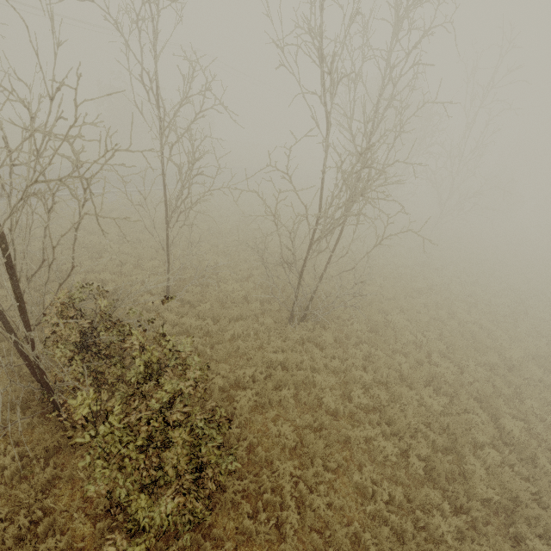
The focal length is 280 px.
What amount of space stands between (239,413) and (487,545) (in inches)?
237

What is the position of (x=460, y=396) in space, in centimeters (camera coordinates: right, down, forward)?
(594, 389, 886)

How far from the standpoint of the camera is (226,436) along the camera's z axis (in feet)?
22.3

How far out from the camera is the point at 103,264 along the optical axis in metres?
11.7

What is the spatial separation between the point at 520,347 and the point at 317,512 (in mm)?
12479

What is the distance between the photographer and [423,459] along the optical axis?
24.2ft

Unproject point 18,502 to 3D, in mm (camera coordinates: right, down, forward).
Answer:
(-4894, 4320, 5246)

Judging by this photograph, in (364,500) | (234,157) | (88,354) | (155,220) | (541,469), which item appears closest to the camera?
(88,354)

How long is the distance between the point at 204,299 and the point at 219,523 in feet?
23.1

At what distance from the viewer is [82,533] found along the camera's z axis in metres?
5.05

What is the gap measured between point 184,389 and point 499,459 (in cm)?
883

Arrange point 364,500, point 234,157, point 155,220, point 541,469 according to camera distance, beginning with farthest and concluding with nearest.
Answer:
point 234,157 > point 155,220 > point 541,469 > point 364,500

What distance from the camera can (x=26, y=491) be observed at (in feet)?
16.1

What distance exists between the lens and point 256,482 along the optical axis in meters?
6.28

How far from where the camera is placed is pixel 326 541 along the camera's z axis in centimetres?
563

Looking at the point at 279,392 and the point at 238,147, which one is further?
the point at 238,147

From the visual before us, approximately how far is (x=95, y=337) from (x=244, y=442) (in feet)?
13.9

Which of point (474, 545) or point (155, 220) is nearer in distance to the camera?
point (474, 545)

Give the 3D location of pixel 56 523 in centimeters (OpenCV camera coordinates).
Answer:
(-406, 459, 511)

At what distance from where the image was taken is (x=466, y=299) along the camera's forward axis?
648 inches

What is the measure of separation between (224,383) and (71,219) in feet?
42.8
